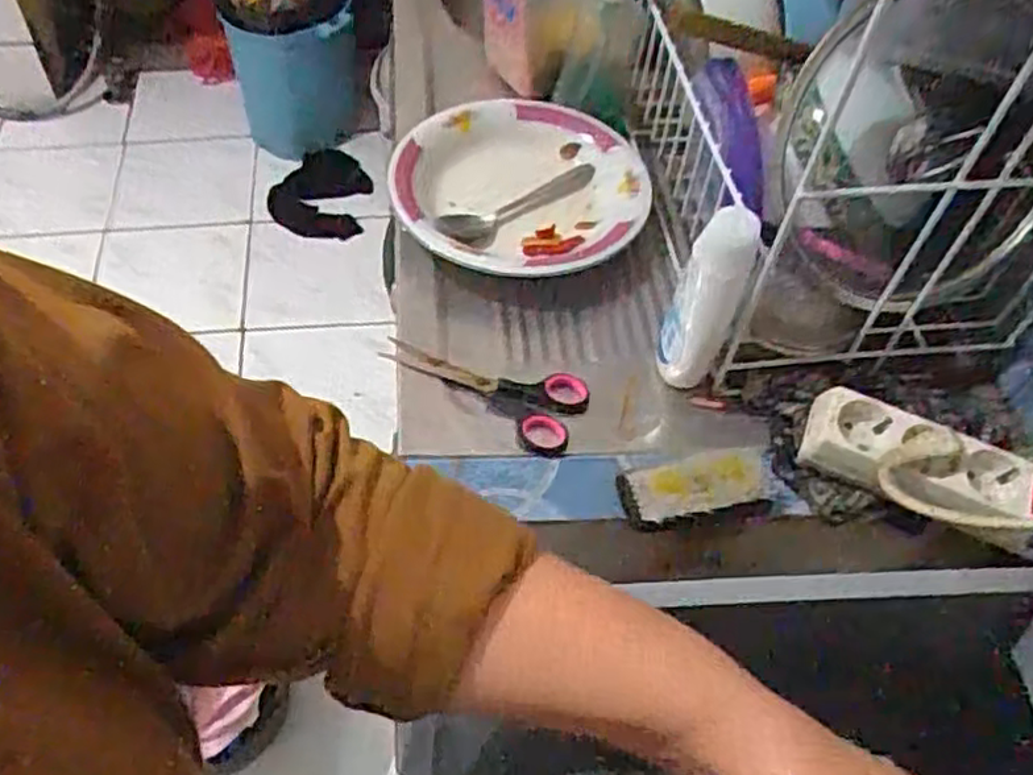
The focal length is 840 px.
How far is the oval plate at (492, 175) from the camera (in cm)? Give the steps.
Endpoints: (386, 185), (652, 186)
Real size ≈ 22.6 cm
Size in pixels = sqrt((652 - 386)^2 + (186 - 185)^2) = 266 px
Distance = focal length * real size / size in pixels = 840 * 22.6 / 266 = 71.4 cm
